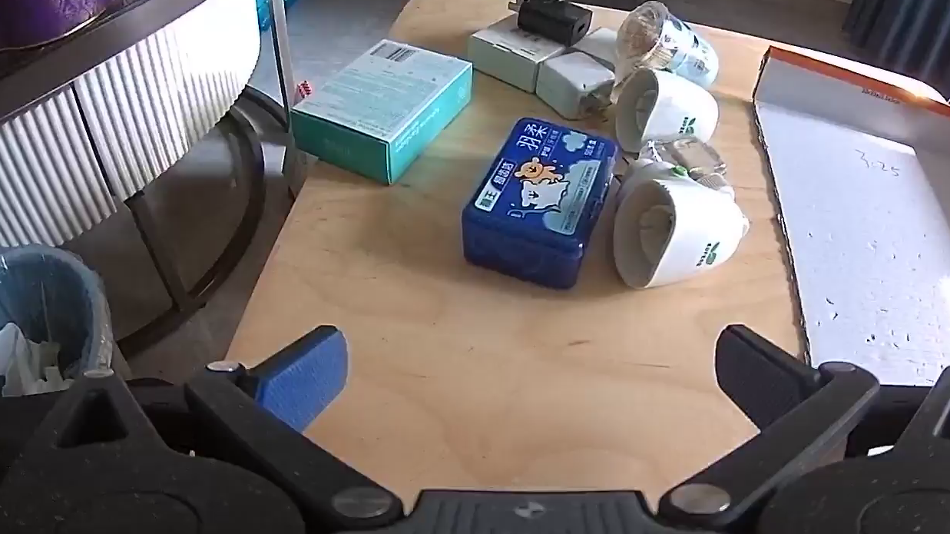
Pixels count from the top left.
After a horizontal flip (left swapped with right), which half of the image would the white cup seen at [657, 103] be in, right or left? Left
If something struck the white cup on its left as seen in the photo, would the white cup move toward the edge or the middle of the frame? The edge
